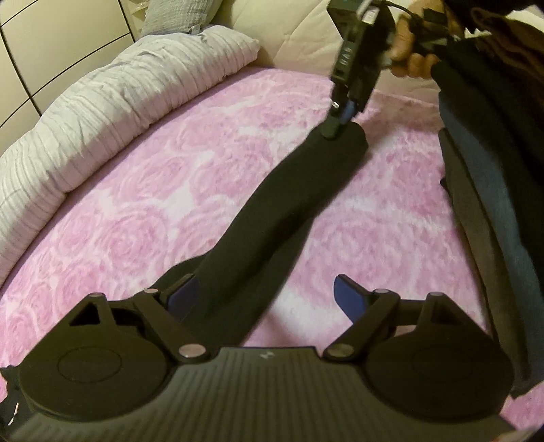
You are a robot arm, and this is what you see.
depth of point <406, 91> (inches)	15.9
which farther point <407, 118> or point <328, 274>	point <407, 118>
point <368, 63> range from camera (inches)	10.0
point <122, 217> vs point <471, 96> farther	point <122, 217>
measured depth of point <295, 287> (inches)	9.6
